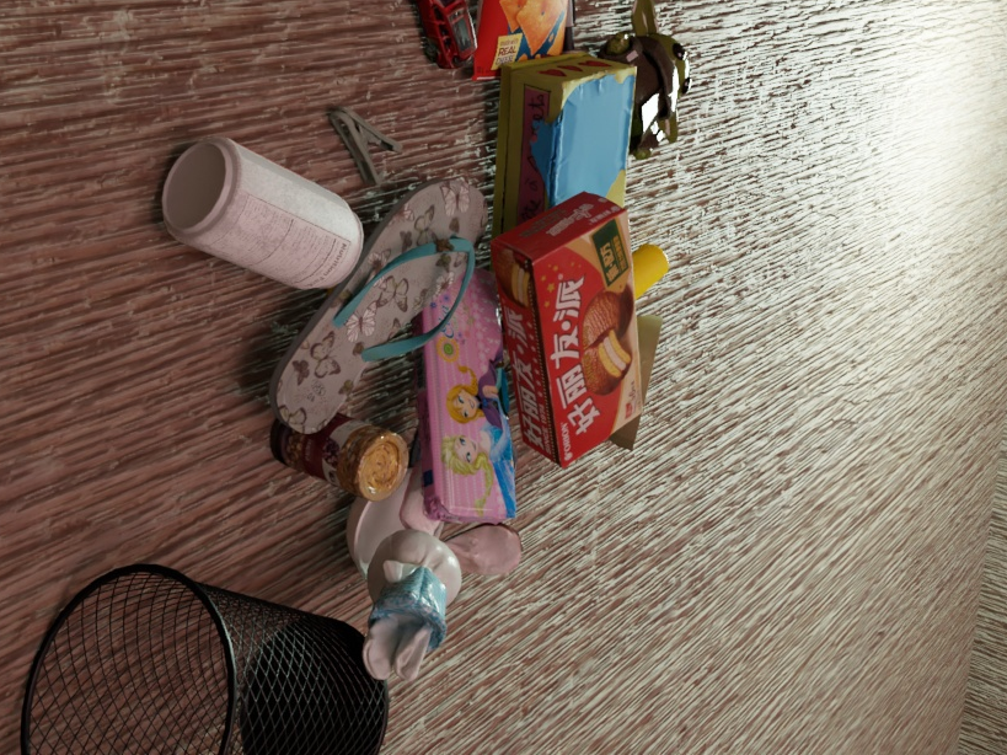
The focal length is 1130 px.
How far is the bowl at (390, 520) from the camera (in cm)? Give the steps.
Edges: (358, 569), (442, 522)
Physical span ≈ 8.6 cm
Span in pixels = √((442 − 358)² + (569 − 522)²) = 96 px
Depth = focal length × physical span / span in pixels = 1130 × 8.6 / 96 = 101.2 cm
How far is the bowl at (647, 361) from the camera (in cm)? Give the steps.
Edges: (651, 315), (621, 448)
Physical span ≈ 15.0 cm
Span in pixels = √((651 − 621)² + (448 − 315)²) = 136 px
Depth = focal length × physical span / span in pixels = 1130 × 15.0 / 136 = 124.6 cm
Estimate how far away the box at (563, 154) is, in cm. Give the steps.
Edges: (524, 60), (524, 222)
Physical span ≈ 15.4 cm
Span in pixels = 222 − 60 = 162 px
Depth = focal length × physical span / span in pixels = 1130 × 15.4 / 162 = 107.4 cm
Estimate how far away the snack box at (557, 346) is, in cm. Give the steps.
Edges: (552, 207), (581, 456)
Physical span ≈ 23.1 cm
Span in pixels = √((581 − 552)² + (456 − 207)²) = 251 px
Depth = focal length × physical span / span in pixels = 1130 × 23.1 / 251 = 104.0 cm
